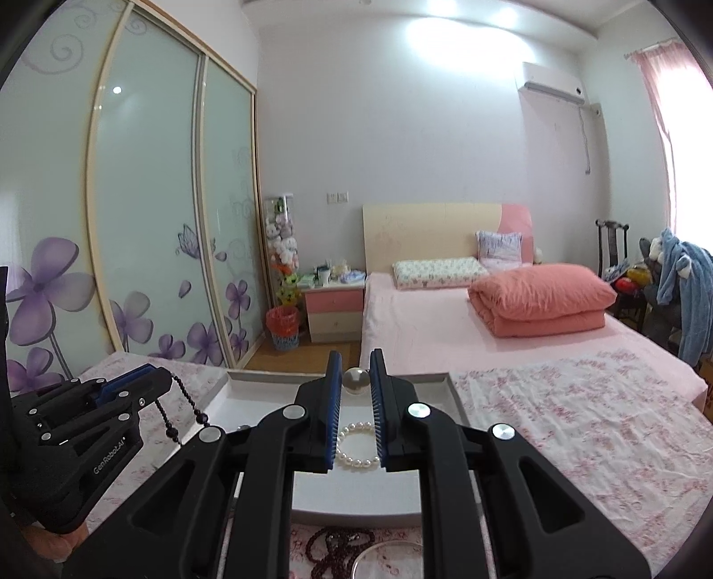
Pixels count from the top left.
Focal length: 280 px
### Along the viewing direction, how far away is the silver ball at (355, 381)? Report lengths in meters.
0.122 m

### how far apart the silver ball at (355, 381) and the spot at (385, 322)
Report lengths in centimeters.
123.4 cm

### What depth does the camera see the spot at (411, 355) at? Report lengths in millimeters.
1037 mm

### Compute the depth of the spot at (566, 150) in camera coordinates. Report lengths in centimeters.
182.4 cm

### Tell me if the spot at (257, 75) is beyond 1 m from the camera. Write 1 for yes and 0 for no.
1

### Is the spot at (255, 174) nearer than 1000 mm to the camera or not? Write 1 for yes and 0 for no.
0

